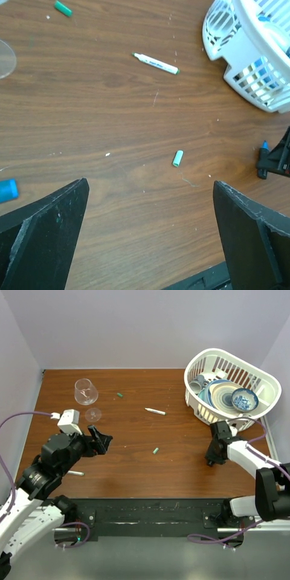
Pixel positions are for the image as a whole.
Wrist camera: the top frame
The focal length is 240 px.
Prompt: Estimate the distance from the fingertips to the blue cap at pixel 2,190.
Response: 0.250 m

